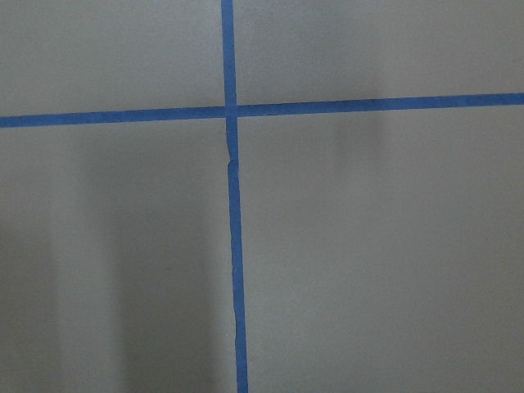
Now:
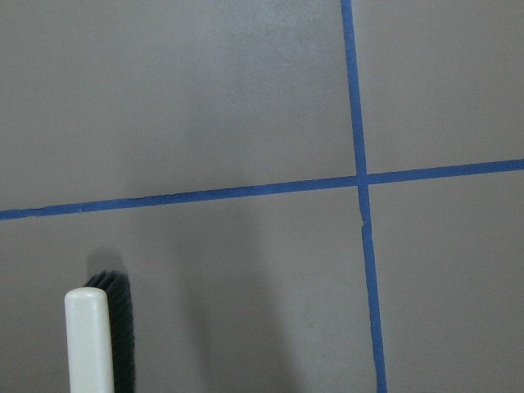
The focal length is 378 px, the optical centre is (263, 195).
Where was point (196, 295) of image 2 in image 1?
[41, 233]
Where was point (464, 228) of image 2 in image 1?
[337, 170]
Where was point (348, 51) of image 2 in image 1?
out of view
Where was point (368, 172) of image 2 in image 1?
[238, 103]
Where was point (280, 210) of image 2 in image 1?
[139, 141]
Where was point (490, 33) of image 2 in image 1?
out of view
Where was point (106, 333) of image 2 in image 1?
out of view
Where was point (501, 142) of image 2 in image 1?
[383, 78]
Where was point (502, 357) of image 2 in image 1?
[368, 310]
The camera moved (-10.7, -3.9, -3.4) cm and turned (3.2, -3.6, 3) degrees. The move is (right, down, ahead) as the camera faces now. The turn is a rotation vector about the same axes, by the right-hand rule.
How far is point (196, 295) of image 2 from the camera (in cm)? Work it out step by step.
In image 1: (41, 233)
Lens distortion: small
With the camera's turn undone = (41, 233) rotated by (-3.2, 3.6, -3) degrees = (73, 264)
Shift in x = 73 - 196 = -123 px
Pixels from centre = 73 - 263 = -190 px
Depth = (focal length * move right - pixels from centre * move ahead) / shift = (378 * (-10.7) - (-190) * (-3.4)) / (-123) = (-4044.6 - 646) / (-123) = -4690.6 / (-123) = 38.1 cm
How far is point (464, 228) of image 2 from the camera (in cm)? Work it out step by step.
In image 1: (337, 170)
Lens distortion: small
With the camera's turn undone = (337, 170) rotated by (-3.2, 3.6, -3) degrees = (361, 186)
Shift in x = 361 - 464 = -103 px
Pixels from centre = 361 - 263 = 98 px
Depth = (focal length * move right - pixels from centre * move ahead) / shift = (378 * (-10.7) - 98 * (-3.4)) / (-103) = (-4044.6 - (-333.2)) / (-103) = -3711.4 / (-103) = 36.0 cm
